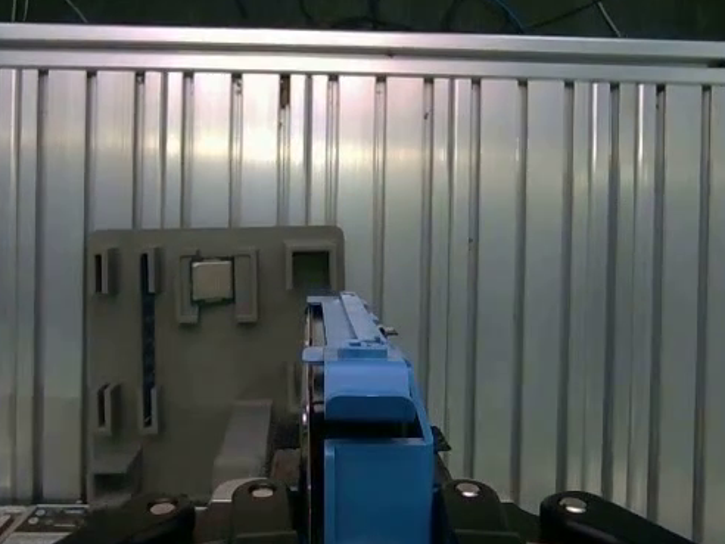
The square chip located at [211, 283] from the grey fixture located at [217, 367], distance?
70 mm.
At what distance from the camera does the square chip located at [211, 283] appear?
468 mm.
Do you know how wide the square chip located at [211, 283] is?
31 mm.
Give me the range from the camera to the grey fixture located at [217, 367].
477 mm.
